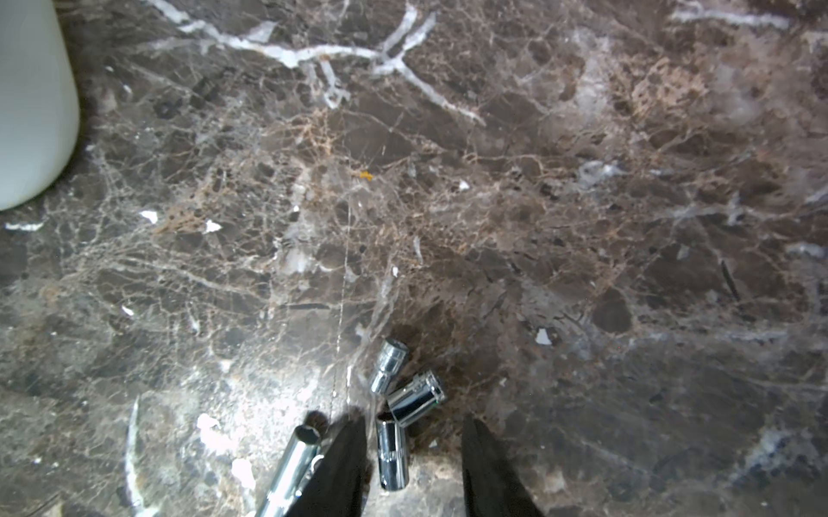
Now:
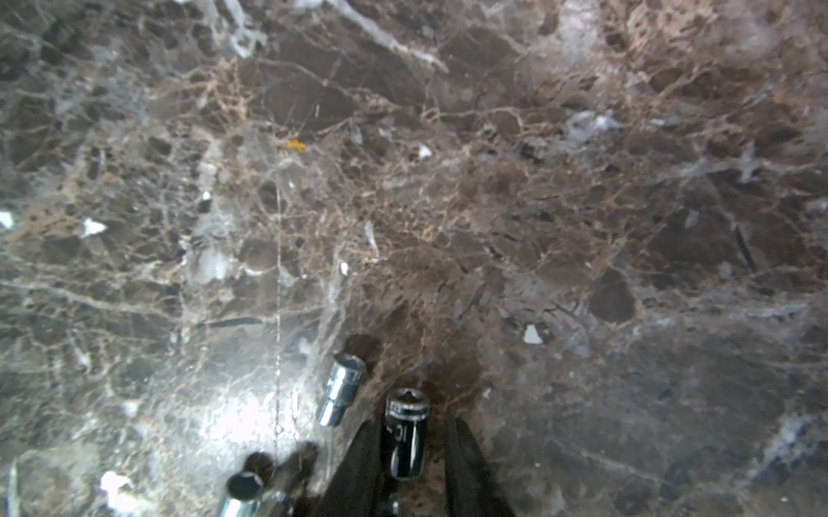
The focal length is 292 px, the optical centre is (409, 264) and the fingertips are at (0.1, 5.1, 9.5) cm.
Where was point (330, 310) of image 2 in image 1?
[382, 303]
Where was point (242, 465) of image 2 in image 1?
[304, 420]
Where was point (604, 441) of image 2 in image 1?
[601, 433]
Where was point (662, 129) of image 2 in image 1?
[659, 178]
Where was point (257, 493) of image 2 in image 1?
[317, 441]
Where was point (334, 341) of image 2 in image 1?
[383, 327]
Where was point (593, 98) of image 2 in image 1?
[602, 151]
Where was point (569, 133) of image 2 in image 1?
[580, 177]
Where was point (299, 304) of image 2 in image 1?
[358, 296]
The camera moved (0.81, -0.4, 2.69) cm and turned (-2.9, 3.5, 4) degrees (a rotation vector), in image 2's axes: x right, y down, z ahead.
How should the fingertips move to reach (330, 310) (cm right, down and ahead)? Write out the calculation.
In image 1: (382, 303)
Lens distortion: small
Without the rotation = (382, 303) rotated by (2.9, -3.5, -4) degrees = (366, 291)
Shift in x = 366 - 330 = 36 px
Pixels from centre = 366 - 409 = -43 px
Depth = (focal length * move right - pixels from centre * move ahead) / shift = (292 * 0.81 - (-43) * 2.69) / 36 = (236.52 - (-115.67)) / 36 = 352.19 / 36 = 9.8 cm
Right of the camera: about -2.7 cm
Down from the camera: about 1.4 cm
From the fingertips = (right, down, depth) - fingertips = (-2.7, 1.4, 9.8) - (0.1, 5.1, 9.5) = (-2.8, -3.7, 0.3) cm
Between the fingers? no
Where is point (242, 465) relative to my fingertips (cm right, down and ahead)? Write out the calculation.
In image 1: (304, 420)
Lens distortion: small
Without the rotation = (304, 420) rotated by (2.9, -3.5, -4) degrees = (297, 412)
Shift in x = 297 - 242 = 55 px
Pixels from centre = 297 - 409 = -112 px
Depth = (focal length * move right - pixels from centre * move ahead) / shift = (292 * 0.81 - (-112) * 2.69) / 55 = (236.52 - (-301.28)) / 55 = 537.8 / 55 = 9.8 cm
Right of the camera: about -5.6 cm
Down from the camera: about 6.3 cm
From the fingertips = (right, down, depth) - fingertips = (-5.6, 6.3, 9.8) - (0.1, 5.1, 9.5) = (-5.7, 1.2, 0.3) cm
Between the fingers? no
